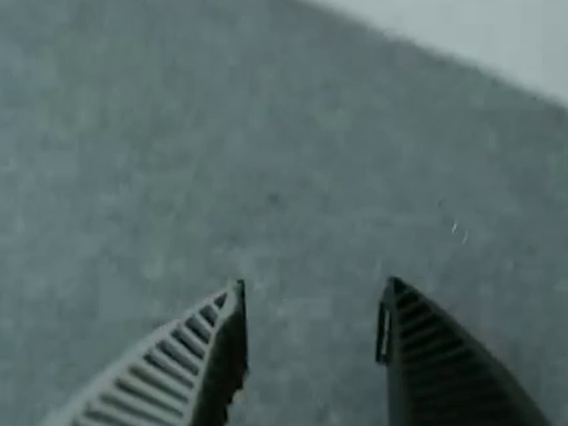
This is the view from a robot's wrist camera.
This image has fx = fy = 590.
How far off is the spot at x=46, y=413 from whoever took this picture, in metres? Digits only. 0.272
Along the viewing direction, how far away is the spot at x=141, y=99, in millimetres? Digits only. 380
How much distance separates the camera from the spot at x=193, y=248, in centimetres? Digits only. 32.5
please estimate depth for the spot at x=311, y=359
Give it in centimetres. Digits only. 29.8
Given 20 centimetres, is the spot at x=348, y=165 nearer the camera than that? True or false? False.
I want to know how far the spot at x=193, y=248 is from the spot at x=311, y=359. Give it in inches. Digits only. 3.4
